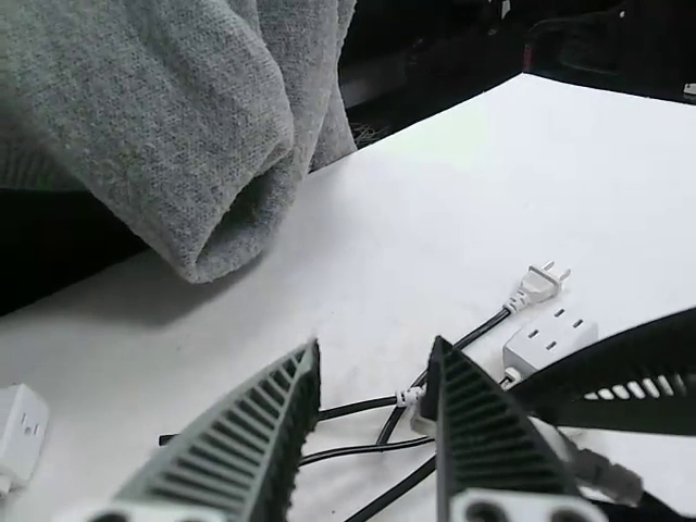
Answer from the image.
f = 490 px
The grey cloth at x=162, y=121 appears at a camera distance of 28.0cm.
A string stretched from point x=426, y=156 to the loose two-prong plug at x=539, y=285 would measure 18.1cm.
In camera coordinates, the loose two-prong plug at x=539, y=285 has a depth of 28.3cm.
The distance from the camera to point x=426, y=156 is 42.6cm.
The distance from the camera to point x=342, y=339 comes out to 28.9cm.
Measured from the camera, point x=182, y=415 is 26.5cm away.
Going straight from the grey cloth at x=162, y=121 to point x=383, y=457 covers 21.6cm.
